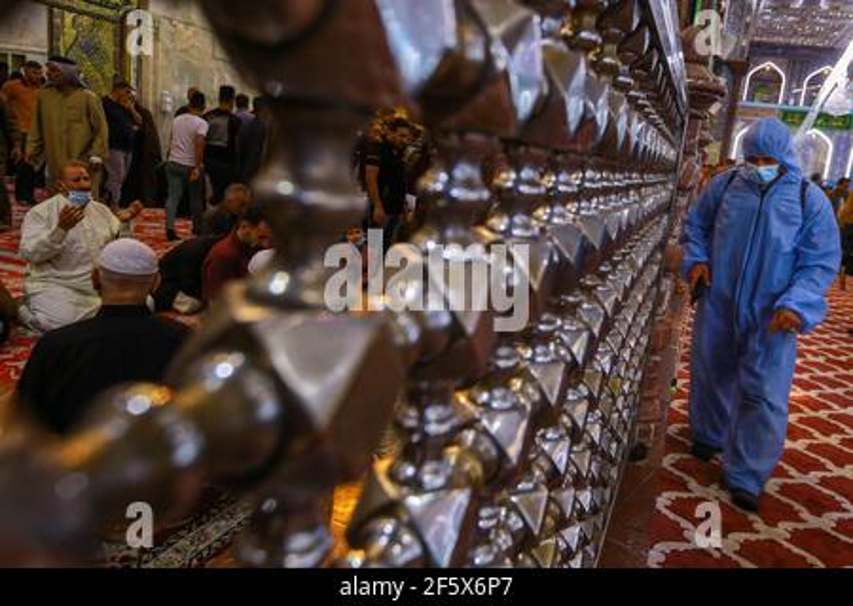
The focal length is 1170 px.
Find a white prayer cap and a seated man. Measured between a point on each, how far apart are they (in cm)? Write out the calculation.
White prayer cap: pixel (129, 258), depth ≈ 417.5 cm
Seated man: pixel (103, 341), depth ≈ 389.0 cm
Offset in the image plane ≈ 28.8 cm
Depth offset = 417.5 − 389.0 = 28.5 cm
Distance = √(offset in the image plane² + depth offset²) = √(28.8² + 28.5²) = 40.5 cm
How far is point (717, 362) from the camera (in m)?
5.431
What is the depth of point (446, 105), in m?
2.172
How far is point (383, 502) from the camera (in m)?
2.237
